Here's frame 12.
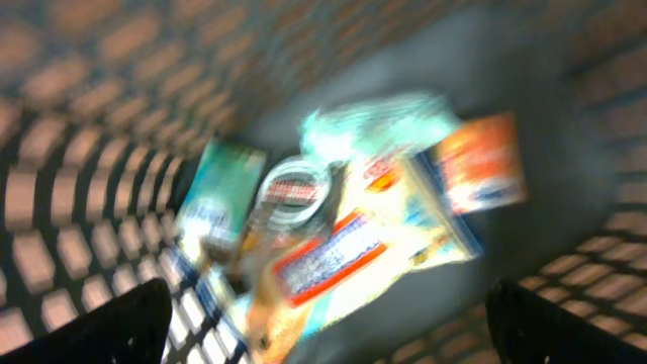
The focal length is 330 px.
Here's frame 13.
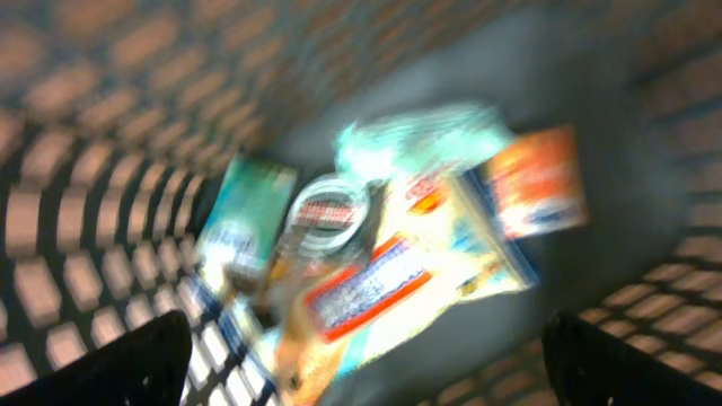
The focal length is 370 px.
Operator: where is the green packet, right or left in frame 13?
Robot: Left
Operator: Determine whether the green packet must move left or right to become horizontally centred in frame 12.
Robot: Right
